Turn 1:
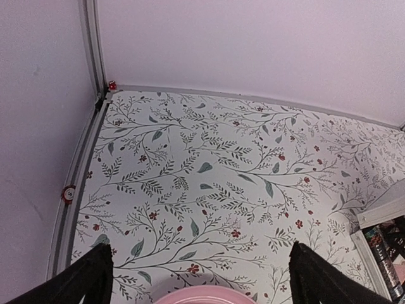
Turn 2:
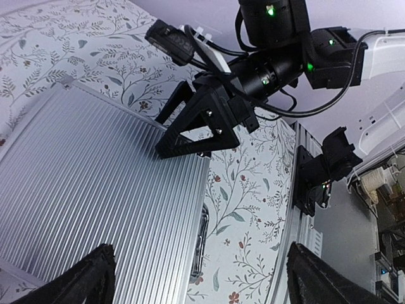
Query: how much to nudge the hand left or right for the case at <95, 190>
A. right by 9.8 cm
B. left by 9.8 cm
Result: B
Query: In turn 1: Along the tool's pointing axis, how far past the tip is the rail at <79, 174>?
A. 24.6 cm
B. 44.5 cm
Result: A
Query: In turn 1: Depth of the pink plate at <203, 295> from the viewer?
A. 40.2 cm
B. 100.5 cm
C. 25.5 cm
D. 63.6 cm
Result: C
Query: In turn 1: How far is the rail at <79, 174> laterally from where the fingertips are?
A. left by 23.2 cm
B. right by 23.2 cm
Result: A
